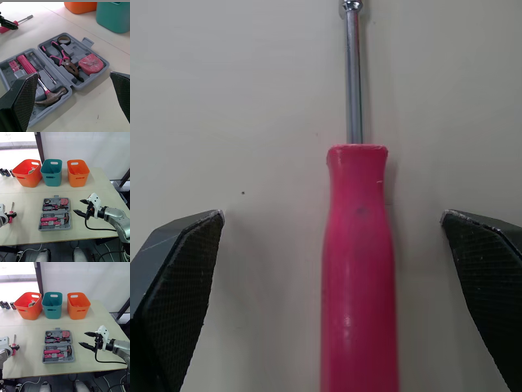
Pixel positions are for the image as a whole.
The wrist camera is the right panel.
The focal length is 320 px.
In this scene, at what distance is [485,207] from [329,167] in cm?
5.4

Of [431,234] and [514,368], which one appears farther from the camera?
[431,234]

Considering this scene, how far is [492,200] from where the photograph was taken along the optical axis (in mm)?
112

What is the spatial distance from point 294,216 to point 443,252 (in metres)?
0.051

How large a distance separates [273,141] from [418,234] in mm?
59

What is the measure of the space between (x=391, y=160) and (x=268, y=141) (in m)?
0.044

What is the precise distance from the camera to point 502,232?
0.077 meters

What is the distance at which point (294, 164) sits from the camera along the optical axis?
0.372 feet

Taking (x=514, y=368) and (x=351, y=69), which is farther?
(x=351, y=69)

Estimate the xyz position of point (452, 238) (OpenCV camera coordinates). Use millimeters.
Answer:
(37, 13, 98)

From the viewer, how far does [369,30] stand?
0.401 feet

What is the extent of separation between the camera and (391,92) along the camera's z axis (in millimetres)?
118

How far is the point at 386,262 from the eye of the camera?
3.70 inches

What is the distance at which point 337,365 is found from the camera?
89 millimetres

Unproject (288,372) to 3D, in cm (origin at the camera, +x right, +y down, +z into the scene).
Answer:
(-1.2, 5.4, 9.9)

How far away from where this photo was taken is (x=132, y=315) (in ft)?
0.173

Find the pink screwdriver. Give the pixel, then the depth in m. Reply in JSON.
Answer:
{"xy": [361, 270], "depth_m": 0.092}

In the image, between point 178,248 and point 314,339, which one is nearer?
point 178,248
